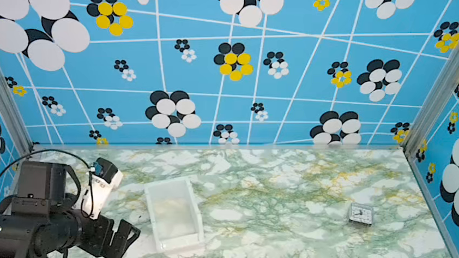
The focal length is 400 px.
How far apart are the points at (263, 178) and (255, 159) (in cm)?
8.0
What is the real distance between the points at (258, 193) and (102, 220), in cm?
59.0
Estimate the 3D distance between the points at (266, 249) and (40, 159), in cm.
71.3
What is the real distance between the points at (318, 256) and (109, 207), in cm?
55.6
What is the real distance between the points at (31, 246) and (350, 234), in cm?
81.9
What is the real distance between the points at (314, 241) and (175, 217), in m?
0.365
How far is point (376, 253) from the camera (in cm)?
99.2
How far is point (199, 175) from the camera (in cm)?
115.9
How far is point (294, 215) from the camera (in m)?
1.069
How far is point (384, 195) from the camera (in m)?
1.109
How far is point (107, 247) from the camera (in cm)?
64.4
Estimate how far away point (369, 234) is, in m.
1.026
